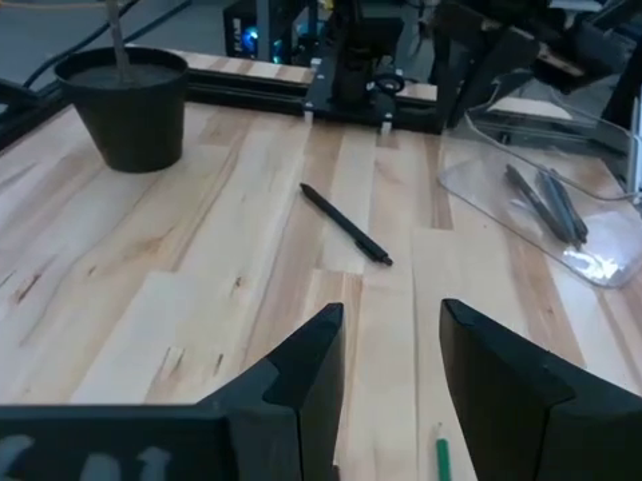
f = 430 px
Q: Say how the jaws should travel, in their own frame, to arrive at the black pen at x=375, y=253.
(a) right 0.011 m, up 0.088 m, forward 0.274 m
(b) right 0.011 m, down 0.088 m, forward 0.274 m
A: (b)
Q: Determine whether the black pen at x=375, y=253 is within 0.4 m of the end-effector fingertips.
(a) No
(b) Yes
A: (b)
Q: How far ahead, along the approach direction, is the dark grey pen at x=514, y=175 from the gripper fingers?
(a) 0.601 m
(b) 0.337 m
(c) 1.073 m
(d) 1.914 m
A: (b)
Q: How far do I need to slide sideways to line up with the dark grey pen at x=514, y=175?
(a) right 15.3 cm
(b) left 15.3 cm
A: (a)
